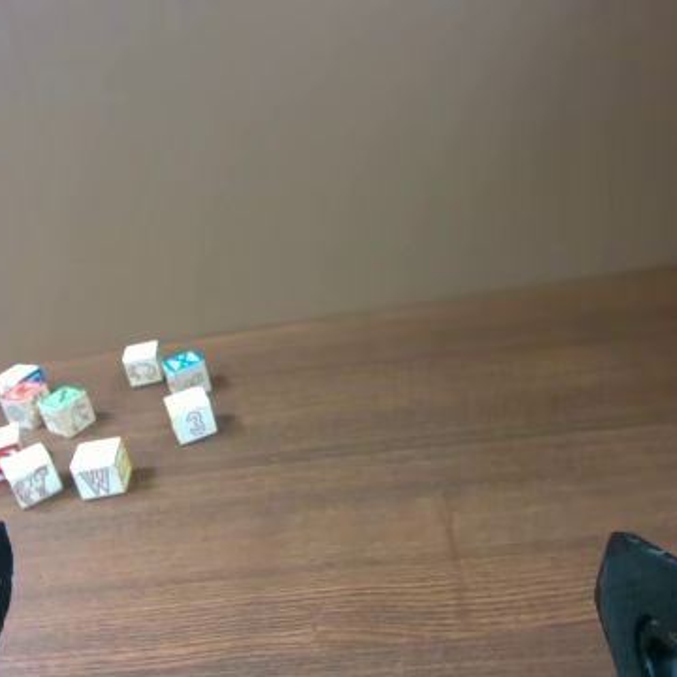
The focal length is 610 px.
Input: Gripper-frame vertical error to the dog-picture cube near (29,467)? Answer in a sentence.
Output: Shift 0.185m down.
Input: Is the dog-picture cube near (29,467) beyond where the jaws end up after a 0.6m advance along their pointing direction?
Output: no
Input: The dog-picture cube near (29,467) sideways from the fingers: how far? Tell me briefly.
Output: Roughly 0.192m left.
